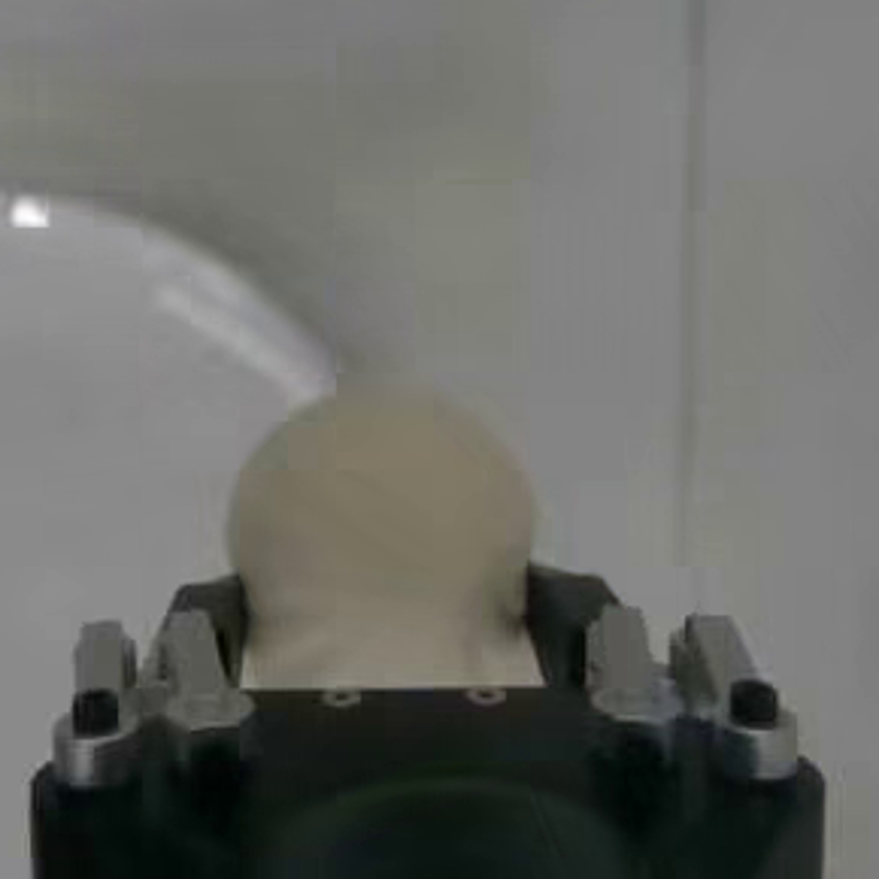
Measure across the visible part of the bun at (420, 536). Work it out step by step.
Real size ≈ 7.0 cm
Edges: (228, 539), (531, 535)
Apparent size = √((531 − 228)² + (539 − 535)²) = 303 px
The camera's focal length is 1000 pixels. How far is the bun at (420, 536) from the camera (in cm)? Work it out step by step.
Distance from the camera = focal length × real size ÷ apparent size = 1000 × 7.0 ÷ 303 = 23.1 cm
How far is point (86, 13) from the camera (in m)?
0.402
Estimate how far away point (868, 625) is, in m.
0.405
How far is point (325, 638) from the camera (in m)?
0.221
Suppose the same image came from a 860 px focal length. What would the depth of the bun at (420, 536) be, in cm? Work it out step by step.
Distance from the camera = focal length × real size ÷ apparent size = 860 × 7.0 ÷ 303 = 19.9 cm
